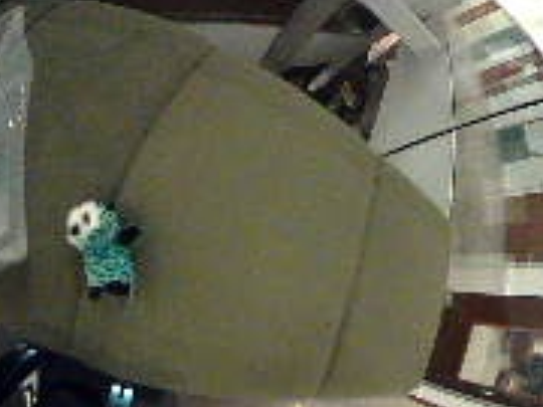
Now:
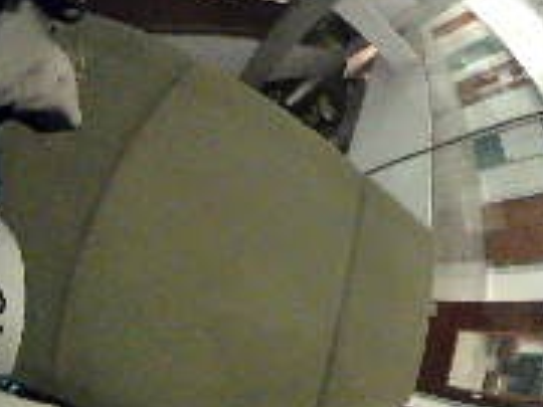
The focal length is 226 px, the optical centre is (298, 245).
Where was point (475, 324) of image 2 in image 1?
[491, 318]
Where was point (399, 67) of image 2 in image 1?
[422, 55]
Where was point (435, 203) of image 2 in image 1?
[456, 193]
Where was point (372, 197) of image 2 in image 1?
[390, 182]
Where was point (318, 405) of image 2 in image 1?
[324, 381]
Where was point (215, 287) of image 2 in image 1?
[231, 259]
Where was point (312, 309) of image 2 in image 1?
[323, 285]
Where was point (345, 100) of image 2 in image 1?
[367, 88]
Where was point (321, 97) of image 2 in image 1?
[343, 84]
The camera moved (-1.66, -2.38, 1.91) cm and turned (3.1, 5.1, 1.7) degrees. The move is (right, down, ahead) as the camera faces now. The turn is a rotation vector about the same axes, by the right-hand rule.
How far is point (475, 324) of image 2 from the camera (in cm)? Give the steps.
Match in image 1: (491, 318)
Lens distortion: too large to triangulate
Estimated depth ≈ 145.8 cm
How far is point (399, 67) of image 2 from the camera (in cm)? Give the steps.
Match in image 1: (422, 55)
Lens distortion: too large to triangulate
Estimated depth ≈ 379.3 cm
